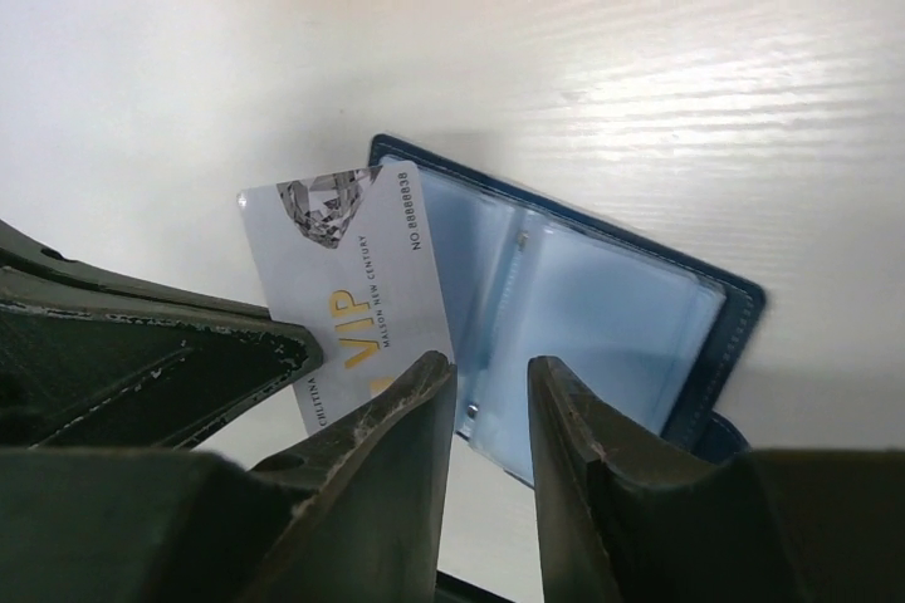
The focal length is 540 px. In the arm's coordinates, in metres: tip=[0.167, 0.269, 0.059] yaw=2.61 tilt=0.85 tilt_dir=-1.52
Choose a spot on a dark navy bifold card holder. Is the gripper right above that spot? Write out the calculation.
Dark navy bifold card holder: pixel (563, 288)
Spot straight below the gripper: (560, 331)
Error right in the image ≈ 0.002 m
Error up in the image ≈ 0.015 m
Image right, in the arm's axes = (cos(yaw), sin(yaw)) = (cos(2.61), sin(2.61)) = (-0.862, 0.507)
Image up, in the arm's axes = (-sin(yaw), cos(yaw)) = (-0.507, -0.862)
Move = error right × image right + error up × image up = 0.002 × (-0.862, 0.507) + 0.015 × (-0.507, -0.862) = (-0.009, -0.012) m
Target = tip + move = (0.167, 0.269) + (-0.009, -0.012) = (0.158, 0.257) m
Distance to move = √((-0.009)² + (-0.012)²) = 0.015 m
Lined up (within 0.02 m)? 0.015 < 0.02, so yes
